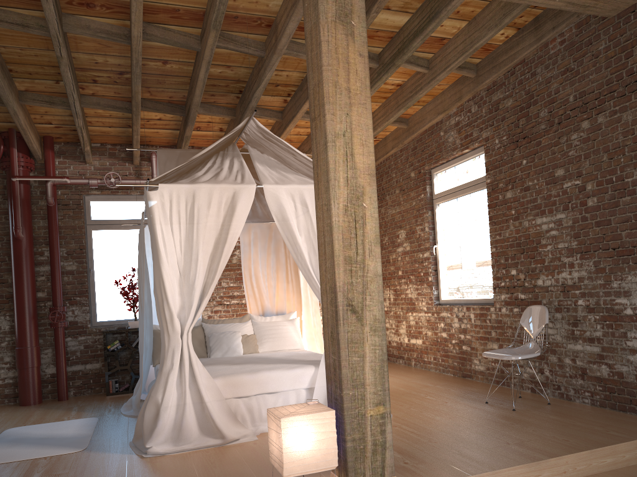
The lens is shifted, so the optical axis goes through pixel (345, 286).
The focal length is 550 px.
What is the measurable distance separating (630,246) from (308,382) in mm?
2879

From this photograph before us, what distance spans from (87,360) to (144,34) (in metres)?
4.44

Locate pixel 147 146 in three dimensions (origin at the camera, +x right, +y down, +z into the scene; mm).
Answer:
(-2779, -1941, 7650)

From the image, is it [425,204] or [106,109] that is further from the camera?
[425,204]

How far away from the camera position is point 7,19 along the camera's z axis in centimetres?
431

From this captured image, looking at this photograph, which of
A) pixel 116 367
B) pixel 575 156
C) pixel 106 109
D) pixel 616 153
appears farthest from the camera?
pixel 116 367

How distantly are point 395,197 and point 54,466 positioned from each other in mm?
5625

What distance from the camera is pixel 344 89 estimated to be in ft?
10.2

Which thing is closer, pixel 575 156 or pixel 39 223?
pixel 575 156

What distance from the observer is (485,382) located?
6.25 meters

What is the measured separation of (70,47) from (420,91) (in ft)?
11.3

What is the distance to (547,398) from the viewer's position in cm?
522

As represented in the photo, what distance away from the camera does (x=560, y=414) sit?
457 centimetres

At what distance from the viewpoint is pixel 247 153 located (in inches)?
221

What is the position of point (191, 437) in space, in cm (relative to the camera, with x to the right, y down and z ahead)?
(-120, 119, 429)

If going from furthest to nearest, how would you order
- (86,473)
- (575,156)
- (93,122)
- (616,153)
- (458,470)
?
(93,122) > (575,156) > (616,153) > (86,473) > (458,470)

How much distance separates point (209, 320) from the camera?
6608 millimetres

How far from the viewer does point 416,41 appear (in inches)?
191

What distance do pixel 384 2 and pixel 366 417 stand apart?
10.2ft

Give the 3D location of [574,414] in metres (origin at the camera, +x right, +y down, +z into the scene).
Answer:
(1.90, 1.07, 4.54)

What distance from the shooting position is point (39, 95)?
5802 millimetres

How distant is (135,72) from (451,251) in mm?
4078

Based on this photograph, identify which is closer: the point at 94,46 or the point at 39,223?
the point at 94,46
